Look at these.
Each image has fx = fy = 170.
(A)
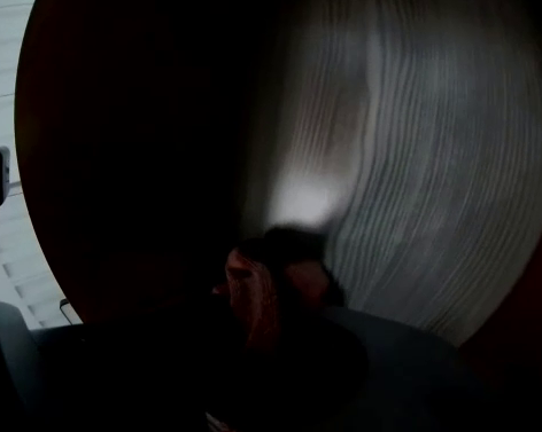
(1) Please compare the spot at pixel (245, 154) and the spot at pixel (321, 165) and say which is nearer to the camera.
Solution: spot at pixel (321, 165)
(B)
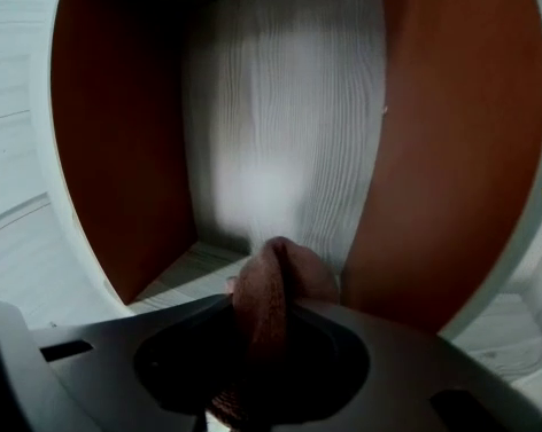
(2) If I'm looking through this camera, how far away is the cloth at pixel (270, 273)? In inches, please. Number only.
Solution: 3.9
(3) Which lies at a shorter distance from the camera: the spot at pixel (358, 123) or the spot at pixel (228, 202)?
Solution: spot at pixel (358, 123)
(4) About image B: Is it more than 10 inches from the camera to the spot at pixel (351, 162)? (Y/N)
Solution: N
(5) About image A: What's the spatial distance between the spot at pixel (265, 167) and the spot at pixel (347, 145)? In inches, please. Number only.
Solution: 2.2
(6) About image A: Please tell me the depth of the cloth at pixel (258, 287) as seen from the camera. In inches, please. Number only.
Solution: 3.8
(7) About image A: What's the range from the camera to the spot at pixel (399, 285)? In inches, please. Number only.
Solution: 3.4
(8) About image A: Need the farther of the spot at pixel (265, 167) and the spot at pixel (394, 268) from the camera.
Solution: spot at pixel (265, 167)
